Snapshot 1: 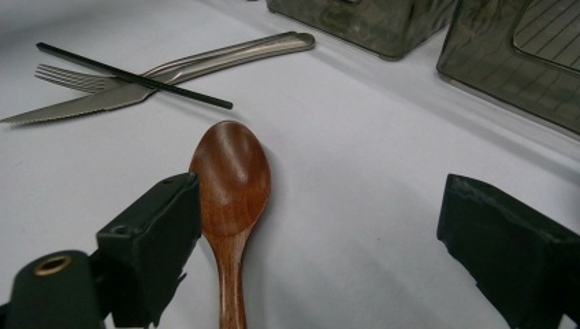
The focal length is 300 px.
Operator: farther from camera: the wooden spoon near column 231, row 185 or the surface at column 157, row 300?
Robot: the wooden spoon near column 231, row 185
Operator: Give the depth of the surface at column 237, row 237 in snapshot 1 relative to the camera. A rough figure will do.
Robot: ~13 centimetres
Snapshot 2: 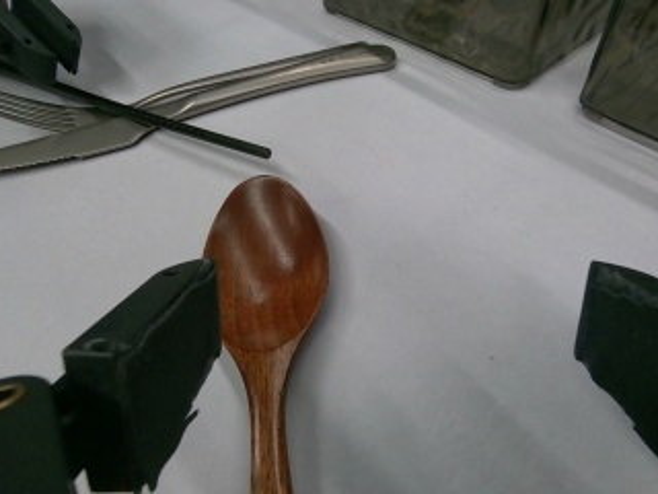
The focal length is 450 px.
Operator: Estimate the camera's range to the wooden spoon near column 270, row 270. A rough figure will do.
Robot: ~14 centimetres
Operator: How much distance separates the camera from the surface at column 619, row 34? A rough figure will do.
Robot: ~16 centimetres
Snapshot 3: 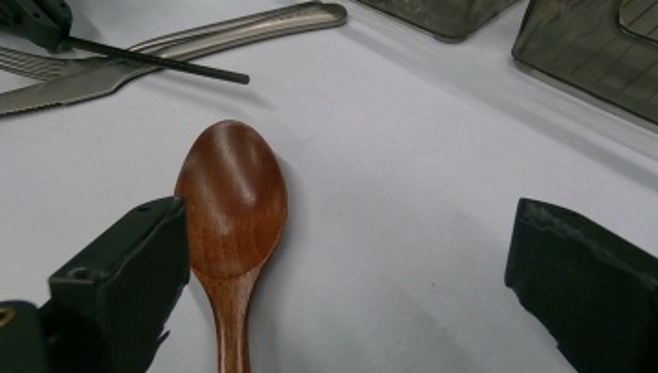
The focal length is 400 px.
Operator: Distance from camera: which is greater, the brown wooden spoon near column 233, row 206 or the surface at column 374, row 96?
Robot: the surface at column 374, row 96
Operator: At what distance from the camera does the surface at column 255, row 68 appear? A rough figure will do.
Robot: ~21 centimetres
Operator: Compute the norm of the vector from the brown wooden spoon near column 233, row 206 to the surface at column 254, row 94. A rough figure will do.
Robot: ~8 centimetres
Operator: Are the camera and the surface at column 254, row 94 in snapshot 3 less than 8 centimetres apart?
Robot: no
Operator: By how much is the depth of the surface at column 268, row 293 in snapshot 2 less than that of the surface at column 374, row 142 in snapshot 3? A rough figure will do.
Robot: 4 centimetres
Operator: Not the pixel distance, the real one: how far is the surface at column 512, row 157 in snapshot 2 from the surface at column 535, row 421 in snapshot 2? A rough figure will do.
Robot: ~11 centimetres
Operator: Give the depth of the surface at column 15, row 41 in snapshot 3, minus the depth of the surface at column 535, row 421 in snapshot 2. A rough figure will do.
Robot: 13 centimetres
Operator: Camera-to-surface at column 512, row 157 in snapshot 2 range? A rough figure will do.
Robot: ~18 centimetres
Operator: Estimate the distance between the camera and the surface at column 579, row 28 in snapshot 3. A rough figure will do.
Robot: ~17 centimetres
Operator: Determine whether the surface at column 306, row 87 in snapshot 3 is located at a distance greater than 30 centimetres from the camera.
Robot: no
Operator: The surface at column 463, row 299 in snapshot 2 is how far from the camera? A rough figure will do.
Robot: ~14 centimetres
